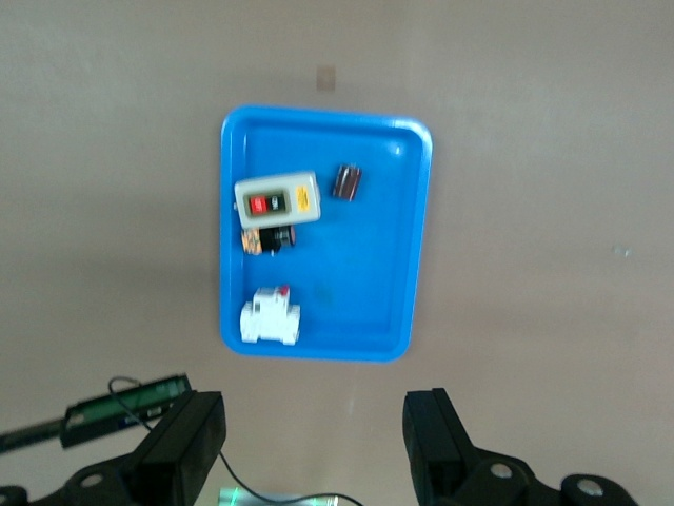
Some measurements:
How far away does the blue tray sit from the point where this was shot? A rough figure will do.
576 millimeters.
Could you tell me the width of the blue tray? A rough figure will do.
261 millimeters.
